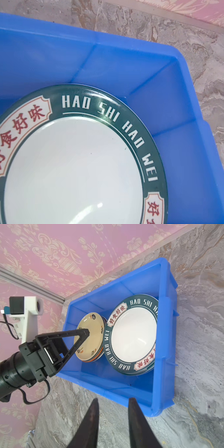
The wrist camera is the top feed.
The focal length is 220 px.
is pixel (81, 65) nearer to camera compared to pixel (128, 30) yes
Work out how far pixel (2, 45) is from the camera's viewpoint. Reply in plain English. Measured from the camera, pixel (2, 45) is 6.1 in away.
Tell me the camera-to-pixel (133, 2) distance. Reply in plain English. Pixel (133, 2) lies at roughly 15.6 in from the camera.
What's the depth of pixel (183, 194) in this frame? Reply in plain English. The distance between the lens and pixel (183, 194) is 8.6 in.
